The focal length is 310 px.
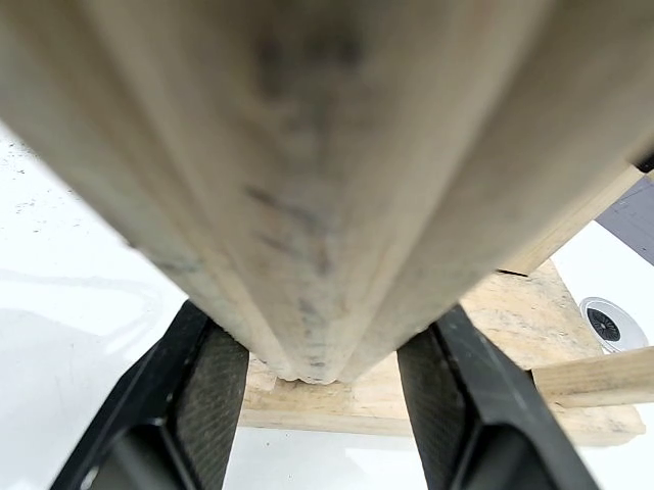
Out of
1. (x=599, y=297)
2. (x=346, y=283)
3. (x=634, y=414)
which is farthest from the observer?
(x=599, y=297)

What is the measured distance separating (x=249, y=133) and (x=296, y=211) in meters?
0.011

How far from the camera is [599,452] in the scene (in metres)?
0.166

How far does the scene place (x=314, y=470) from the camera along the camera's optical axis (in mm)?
136

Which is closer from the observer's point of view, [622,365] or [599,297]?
[622,365]

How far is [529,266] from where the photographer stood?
8.24 inches

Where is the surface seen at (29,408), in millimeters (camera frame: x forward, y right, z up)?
(135, -131, -64)

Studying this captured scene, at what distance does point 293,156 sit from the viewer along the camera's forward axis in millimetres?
34

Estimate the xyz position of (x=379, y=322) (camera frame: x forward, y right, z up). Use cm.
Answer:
(6.3, 1.1, -1.2)

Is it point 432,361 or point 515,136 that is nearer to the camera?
point 515,136

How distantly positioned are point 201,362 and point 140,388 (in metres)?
0.011

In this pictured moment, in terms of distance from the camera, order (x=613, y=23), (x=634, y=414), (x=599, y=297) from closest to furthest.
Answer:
1. (x=613, y=23)
2. (x=634, y=414)
3. (x=599, y=297)

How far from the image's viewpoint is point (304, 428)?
141 mm

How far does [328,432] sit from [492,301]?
0.401ft

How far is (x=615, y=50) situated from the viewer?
0.080 feet

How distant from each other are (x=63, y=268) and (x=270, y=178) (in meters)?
0.199

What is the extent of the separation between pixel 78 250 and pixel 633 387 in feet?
0.916

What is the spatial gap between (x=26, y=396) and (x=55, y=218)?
0.357 ft

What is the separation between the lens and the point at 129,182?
3.8 centimetres

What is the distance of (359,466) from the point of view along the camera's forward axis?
14.1 cm

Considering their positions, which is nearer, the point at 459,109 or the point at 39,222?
the point at 459,109

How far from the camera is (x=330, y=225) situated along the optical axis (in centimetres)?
4.1

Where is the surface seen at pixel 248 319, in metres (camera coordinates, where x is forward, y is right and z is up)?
(0.063, -0.015, -0.011)
